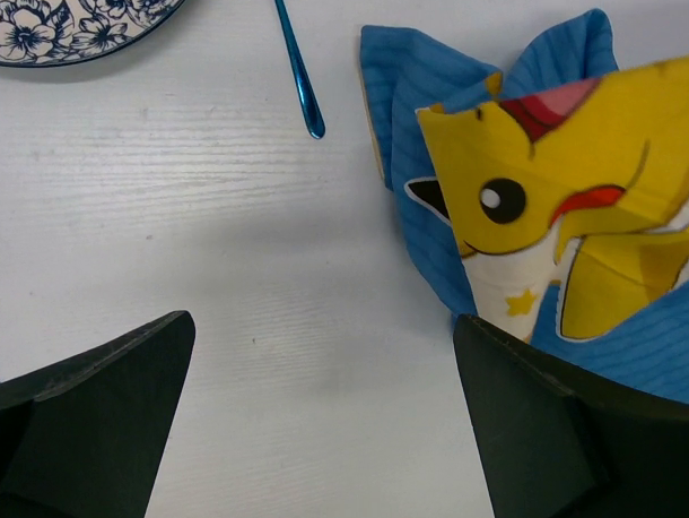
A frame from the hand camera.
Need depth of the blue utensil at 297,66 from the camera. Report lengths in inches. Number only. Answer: 10.9
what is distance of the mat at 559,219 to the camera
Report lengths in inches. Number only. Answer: 7.1
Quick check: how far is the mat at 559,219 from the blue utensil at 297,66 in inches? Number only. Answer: 7.2
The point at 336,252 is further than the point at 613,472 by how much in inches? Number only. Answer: 9.2
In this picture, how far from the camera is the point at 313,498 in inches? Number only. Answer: 12.4
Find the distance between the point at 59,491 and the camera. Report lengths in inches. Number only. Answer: 3.1
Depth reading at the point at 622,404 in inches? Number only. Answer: 2.8
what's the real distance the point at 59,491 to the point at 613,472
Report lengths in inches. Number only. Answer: 3.7
